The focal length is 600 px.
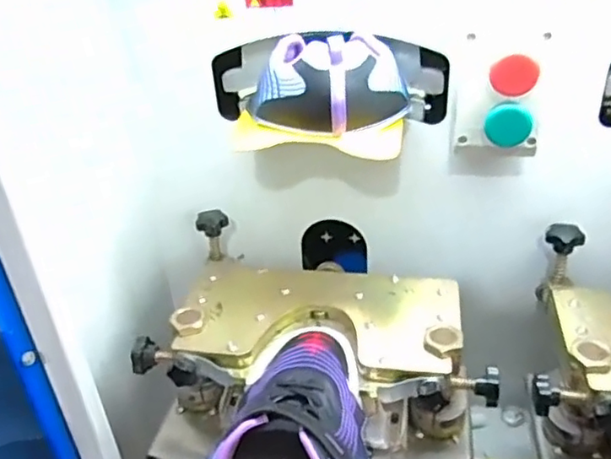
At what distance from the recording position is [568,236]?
0.612 m

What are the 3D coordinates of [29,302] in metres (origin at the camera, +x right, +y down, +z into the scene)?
(-0.225, 0.059, 0.490)

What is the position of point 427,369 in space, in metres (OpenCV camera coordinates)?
(0.110, 0.127, 0.541)

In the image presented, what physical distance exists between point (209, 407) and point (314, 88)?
35.7 centimetres

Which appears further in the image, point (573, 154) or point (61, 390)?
point (573, 154)

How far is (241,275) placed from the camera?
67.7cm

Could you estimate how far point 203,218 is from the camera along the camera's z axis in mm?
682

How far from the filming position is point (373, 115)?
1.732 feet

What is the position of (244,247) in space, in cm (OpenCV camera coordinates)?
(-7.5, 2.2, 73.9)

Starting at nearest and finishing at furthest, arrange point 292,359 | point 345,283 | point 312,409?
point 312,409
point 292,359
point 345,283

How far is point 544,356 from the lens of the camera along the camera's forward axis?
2.435ft

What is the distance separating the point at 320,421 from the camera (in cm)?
48.6

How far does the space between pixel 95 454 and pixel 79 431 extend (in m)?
0.034

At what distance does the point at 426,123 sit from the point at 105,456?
18.31 inches

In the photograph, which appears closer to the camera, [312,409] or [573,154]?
[312,409]

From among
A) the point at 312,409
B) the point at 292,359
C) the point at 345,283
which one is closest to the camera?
the point at 312,409

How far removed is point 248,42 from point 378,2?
13.5 cm

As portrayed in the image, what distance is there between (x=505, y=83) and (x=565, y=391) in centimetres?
27.6

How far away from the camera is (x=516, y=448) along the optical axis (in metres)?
0.781

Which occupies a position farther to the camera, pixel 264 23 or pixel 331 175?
pixel 331 175

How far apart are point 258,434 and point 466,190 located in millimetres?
346

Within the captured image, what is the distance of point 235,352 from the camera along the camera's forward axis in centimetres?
57.7

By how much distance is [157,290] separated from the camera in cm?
75.3
